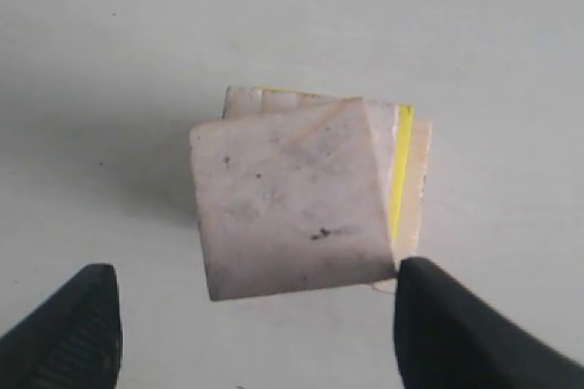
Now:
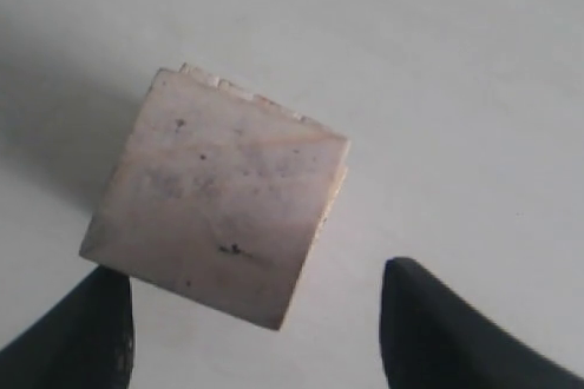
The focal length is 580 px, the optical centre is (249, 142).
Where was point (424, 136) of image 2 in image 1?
[500, 62]
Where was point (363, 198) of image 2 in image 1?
[459, 141]
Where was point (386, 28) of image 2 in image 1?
out of view
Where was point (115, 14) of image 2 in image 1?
[179, 53]
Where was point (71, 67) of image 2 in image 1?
[158, 111]
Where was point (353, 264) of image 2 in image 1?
[469, 206]
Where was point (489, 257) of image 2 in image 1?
out of view
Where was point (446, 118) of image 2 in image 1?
[518, 37]
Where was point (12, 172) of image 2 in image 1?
[141, 216]
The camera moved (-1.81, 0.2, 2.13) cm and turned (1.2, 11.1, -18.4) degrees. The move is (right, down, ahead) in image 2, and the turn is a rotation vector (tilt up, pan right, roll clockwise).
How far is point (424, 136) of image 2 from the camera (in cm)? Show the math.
In image 1: (500, 62)
Lens distortion: small
With the camera's turn undone = (500, 62) rotated by (-1.2, -11.1, 18.4) degrees = (386, 140)
Parallax in x = 386 - 424 = -38 px
Pixels from centre = 386 - 249 = 137 px
Depth = (focal length * move right - pixels from centre * move ahead) / parallax = (580 * (-1.81) - 137 * 2.13) / (-38) = (-1049.8 - 291.81) / (-38) = -1341.61 / (-38) = 35.3 cm
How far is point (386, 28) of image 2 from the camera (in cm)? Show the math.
In image 1: out of view, so can't triangulate
Estimated depth ~ 35.8 cm
